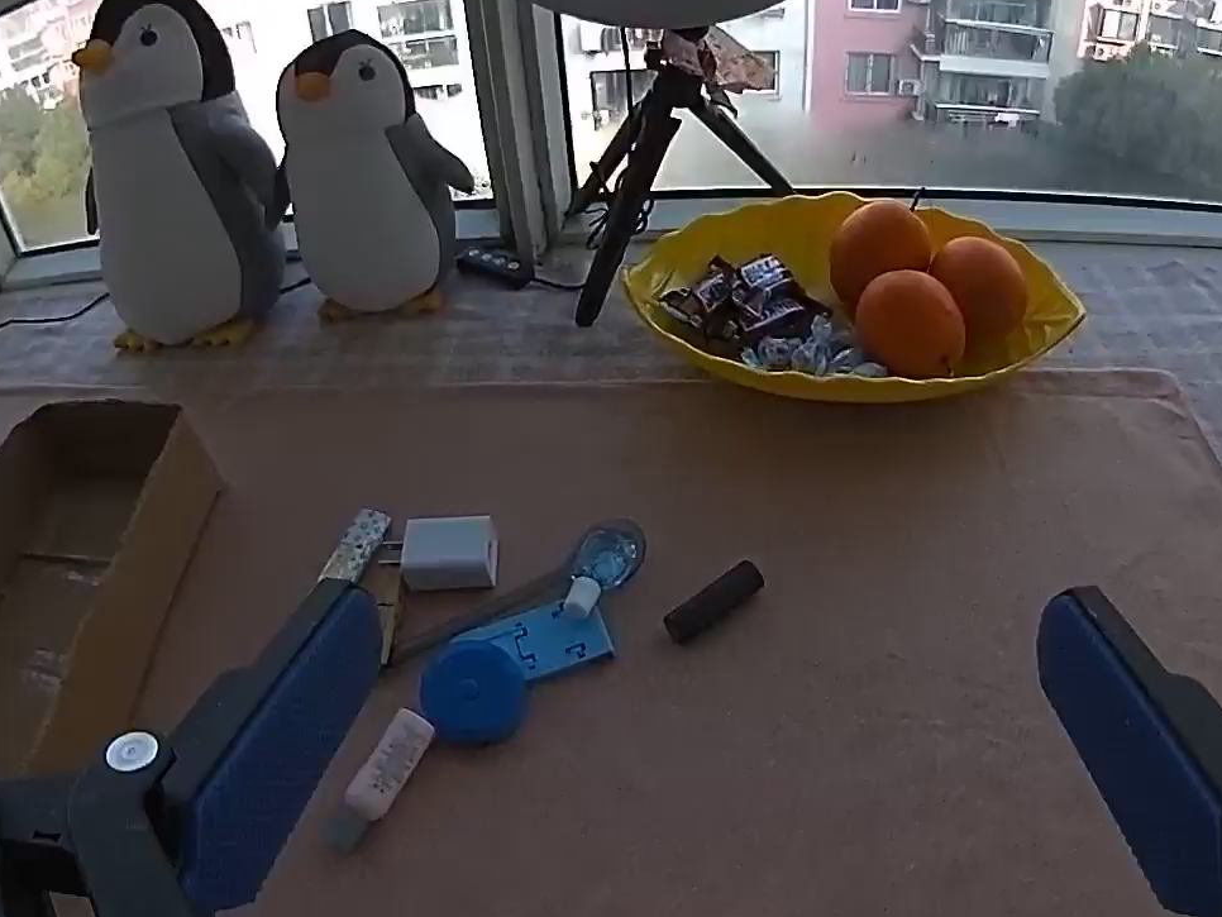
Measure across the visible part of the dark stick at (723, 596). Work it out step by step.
True size: about 5.5 cm
Edge pixels: (668, 637), (760, 571)
Apparent size = sqrt((760 - 668)^2 + (637 - 571)^2) = 113 px
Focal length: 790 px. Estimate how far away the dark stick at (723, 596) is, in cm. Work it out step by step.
Distance from the camera = focal length * true size / apparent size = 790 * 5.5 / 113 = 38.5 cm
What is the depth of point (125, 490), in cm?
41.9
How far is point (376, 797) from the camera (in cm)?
27.8
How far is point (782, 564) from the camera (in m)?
0.395
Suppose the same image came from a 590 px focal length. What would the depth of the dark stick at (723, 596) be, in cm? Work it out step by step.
Distance from the camera = focal length * true size / apparent size = 590 * 5.5 / 113 = 28.7 cm
